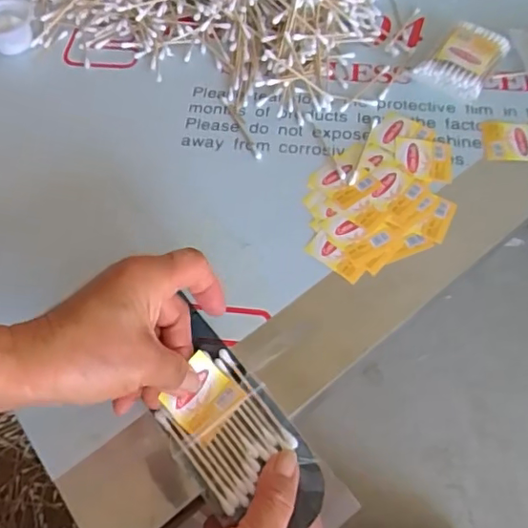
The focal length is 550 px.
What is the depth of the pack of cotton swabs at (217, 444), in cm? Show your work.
Edge pixels: (159, 395), (247, 505)
True size ~ 8.3 cm
Size in the image = sqrt((247 - 159)**2 + (505 - 395)**2) = 141 px
Distance from the camera = focal length * true size / size in the image = 550 * 8.3 / 141 = 32.4 cm
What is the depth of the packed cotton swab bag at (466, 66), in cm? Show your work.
Edge pixels: (482, 27), (440, 90)
True size ~ 6.5 cm
Size in the image = sqrt((482 - 440)**2 + (90 - 27)**2) = 76 px
Distance from the camera = focal length * true size / size in the image = 550 * 6.5 / 76 = 47.0 cm
